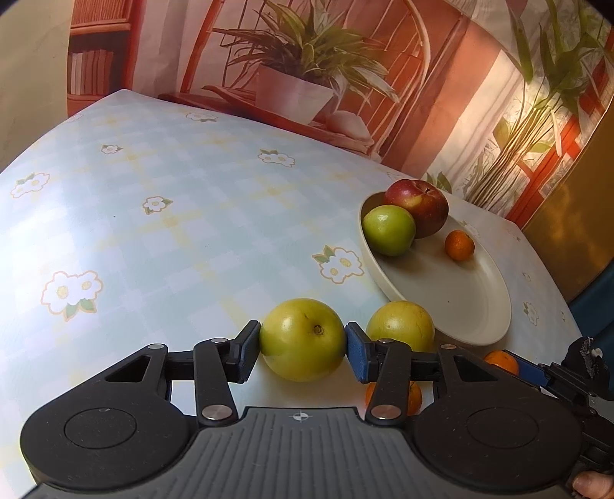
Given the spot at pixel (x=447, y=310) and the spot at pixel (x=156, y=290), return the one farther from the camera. spot at pixel (x=447, y=310)
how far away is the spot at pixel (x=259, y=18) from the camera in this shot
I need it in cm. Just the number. 32.7
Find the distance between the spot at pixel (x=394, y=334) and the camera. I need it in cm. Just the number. 15.4
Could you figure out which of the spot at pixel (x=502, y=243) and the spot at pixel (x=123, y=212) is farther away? spot at pixel (x=502, y=243)
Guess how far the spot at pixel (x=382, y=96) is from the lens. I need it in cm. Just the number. 42.1
